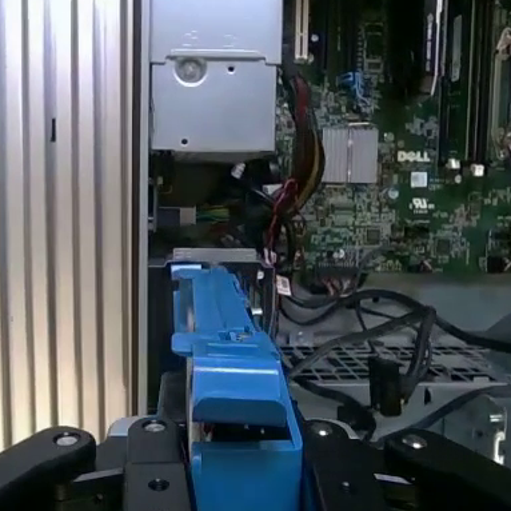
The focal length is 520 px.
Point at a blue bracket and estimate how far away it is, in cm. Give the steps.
Pixel: (247, 479)
Opposite edges: (190, 404), (286, 389)
Apparent size = √((286 - 190)² + (404 - 389)²) = 97 px
True size ≈ 1.9 cm
Distance from the camera = focal length · true size / apparent size = 520 · 1.9 / 97 = 10.2 cm
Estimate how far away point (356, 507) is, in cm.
7.8
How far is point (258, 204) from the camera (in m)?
0.356
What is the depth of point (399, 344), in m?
0.429
